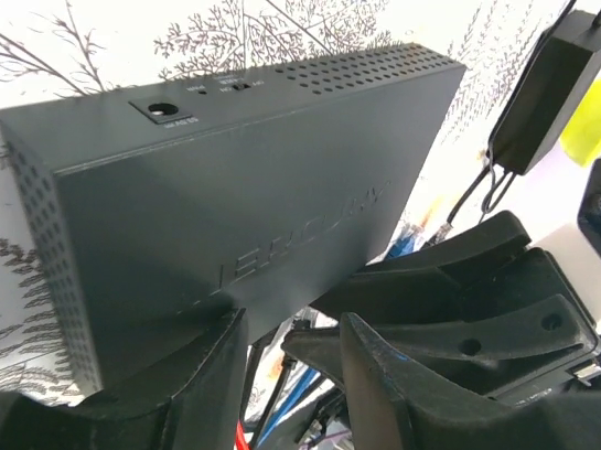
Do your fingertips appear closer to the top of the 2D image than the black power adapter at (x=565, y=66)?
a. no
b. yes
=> a.
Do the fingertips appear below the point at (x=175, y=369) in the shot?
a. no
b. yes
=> a.
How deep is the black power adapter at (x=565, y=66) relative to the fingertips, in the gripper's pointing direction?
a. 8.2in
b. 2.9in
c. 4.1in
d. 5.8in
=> a.
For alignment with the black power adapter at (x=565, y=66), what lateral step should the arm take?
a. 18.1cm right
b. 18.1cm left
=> a.
